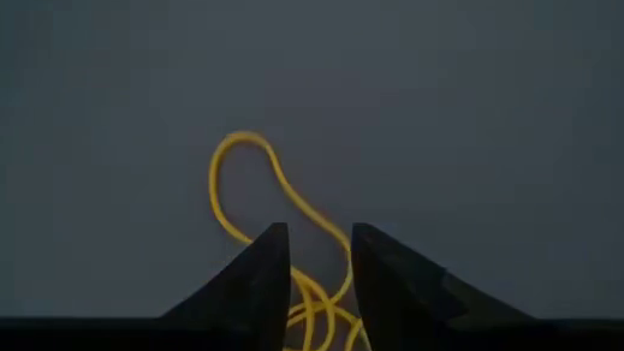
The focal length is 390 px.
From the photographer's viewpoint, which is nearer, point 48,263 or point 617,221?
point 617,221

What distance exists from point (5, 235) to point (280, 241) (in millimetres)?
157

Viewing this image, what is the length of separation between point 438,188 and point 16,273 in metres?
0.188

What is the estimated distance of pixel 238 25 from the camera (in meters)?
0.166

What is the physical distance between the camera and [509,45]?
0.154 meters

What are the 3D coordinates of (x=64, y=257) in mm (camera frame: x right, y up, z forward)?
(-111, -37, 167)

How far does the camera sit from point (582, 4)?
152 millimetres

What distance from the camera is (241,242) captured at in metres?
0.159

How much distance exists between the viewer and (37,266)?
0.551 feet

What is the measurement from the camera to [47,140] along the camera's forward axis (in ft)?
0.565

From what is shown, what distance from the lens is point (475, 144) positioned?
0.152 meters

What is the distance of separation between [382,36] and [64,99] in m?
0.145

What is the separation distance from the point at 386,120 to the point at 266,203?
0.191 ft

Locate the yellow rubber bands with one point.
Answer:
(281,177)

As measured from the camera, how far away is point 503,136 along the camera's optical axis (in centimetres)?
15.2

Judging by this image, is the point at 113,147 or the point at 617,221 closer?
the point at 617,221

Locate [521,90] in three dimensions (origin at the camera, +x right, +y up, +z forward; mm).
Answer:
(79, 32, 152)
